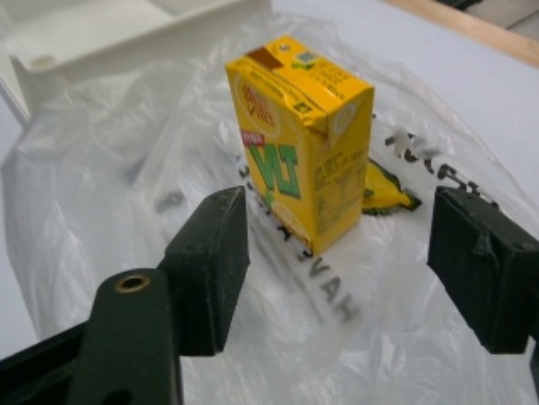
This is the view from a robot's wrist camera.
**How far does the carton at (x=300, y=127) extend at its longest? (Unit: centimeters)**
11.6 centimeters

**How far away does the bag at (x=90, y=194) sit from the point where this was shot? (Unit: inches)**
7.5 inches

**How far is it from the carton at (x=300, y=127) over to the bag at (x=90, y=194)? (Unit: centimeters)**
12.1 centimeters

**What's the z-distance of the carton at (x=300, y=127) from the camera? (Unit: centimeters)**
15.4 centimeters

